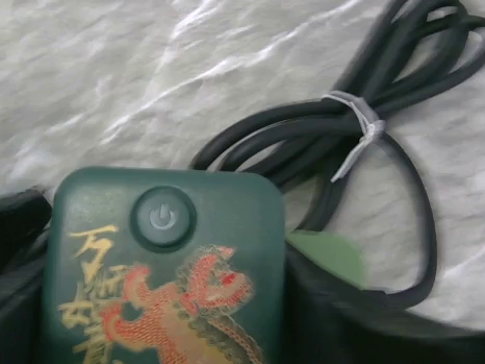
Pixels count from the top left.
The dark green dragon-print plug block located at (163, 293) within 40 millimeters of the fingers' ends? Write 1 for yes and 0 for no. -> 0
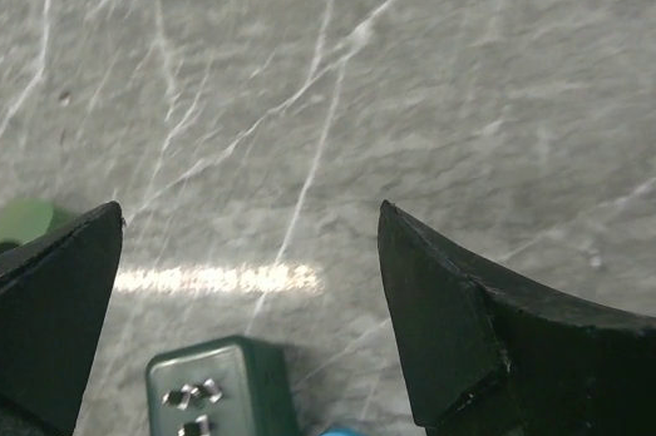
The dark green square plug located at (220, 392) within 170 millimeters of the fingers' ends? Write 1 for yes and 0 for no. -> 1
